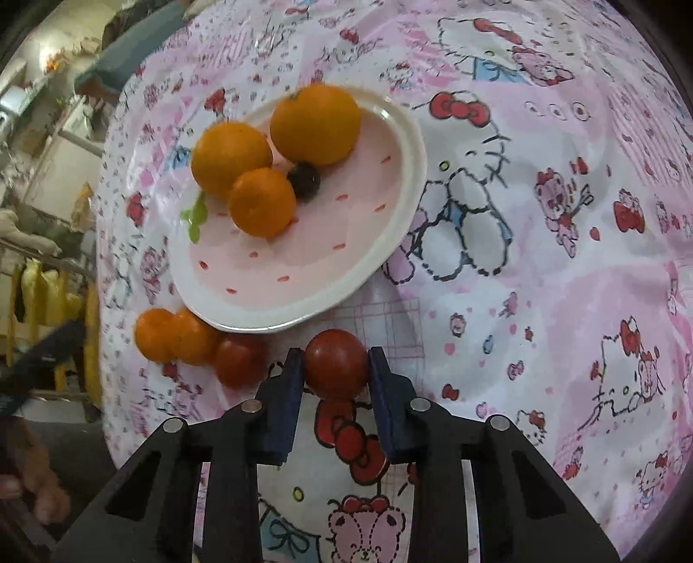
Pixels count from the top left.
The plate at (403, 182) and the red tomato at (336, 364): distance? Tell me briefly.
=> 9.8 cm or so.
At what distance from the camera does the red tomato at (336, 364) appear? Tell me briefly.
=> About 10.3 cm.
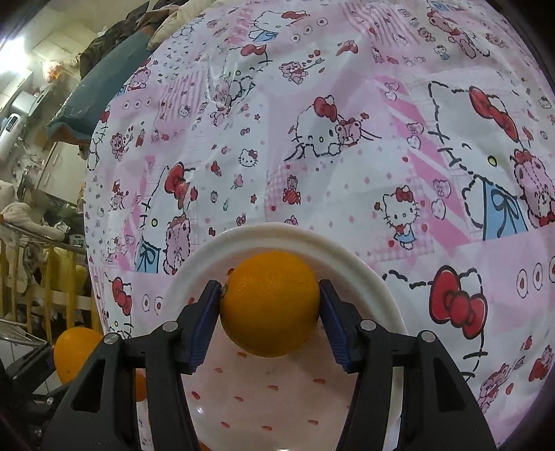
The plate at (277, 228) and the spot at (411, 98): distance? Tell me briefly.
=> 15.8 cm or so.
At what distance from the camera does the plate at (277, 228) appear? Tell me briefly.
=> About 13.9 cm.
